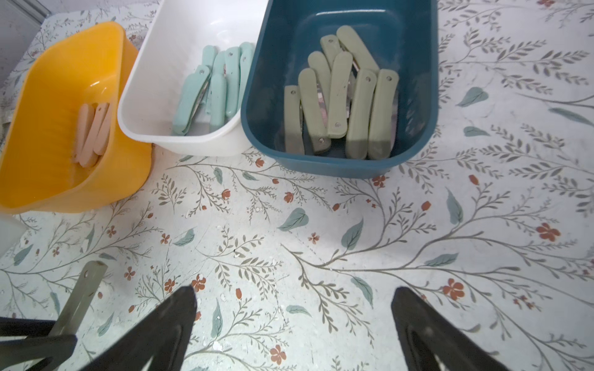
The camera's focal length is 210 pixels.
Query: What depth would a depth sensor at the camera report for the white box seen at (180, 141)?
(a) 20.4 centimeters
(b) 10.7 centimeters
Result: a
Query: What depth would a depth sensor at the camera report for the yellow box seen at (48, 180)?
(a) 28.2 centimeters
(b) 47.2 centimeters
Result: a
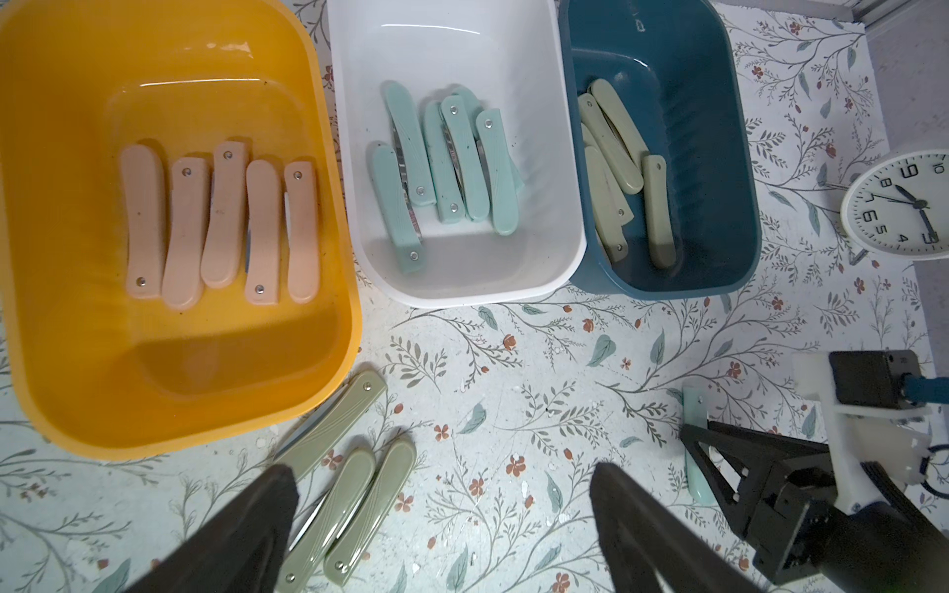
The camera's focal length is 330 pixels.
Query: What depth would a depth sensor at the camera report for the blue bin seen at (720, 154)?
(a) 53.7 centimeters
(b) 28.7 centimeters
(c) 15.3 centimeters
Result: b
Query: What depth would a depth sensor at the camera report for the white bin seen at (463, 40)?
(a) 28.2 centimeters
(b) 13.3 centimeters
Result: a
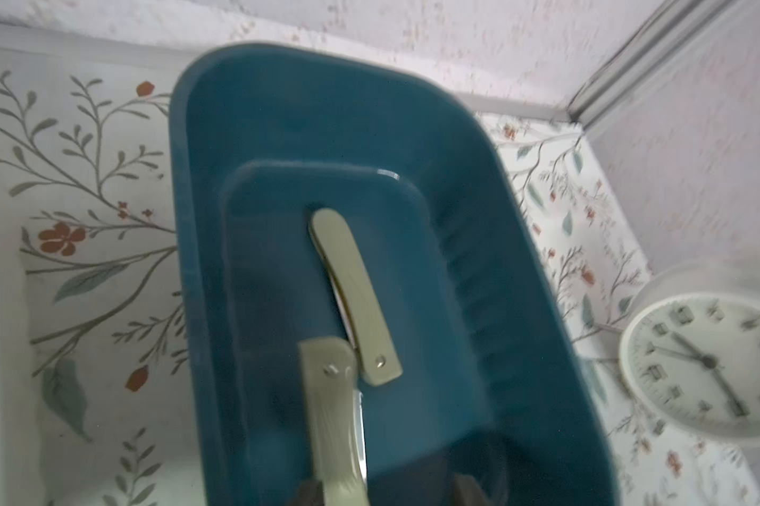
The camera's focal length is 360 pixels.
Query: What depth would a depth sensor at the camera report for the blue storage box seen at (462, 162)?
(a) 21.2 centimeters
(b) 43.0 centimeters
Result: a
